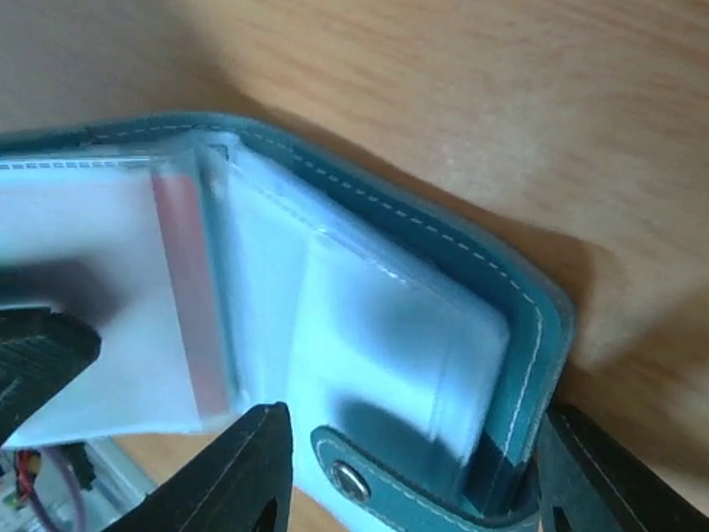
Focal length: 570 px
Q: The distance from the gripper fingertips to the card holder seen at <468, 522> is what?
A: 2.0 centimetres
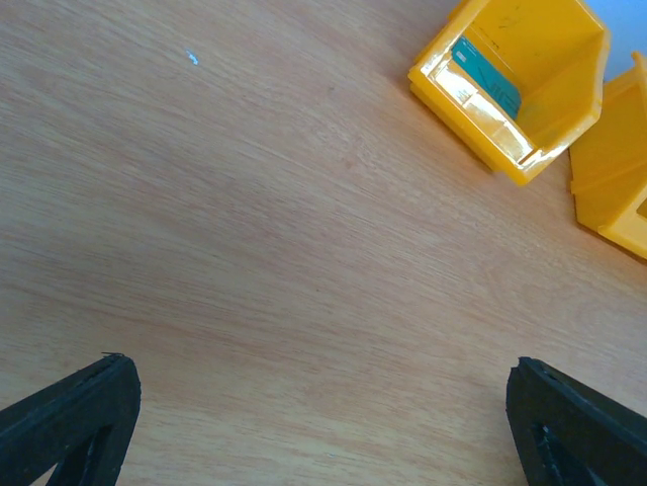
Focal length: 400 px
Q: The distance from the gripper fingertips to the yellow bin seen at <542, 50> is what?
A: 40.3 centimetres
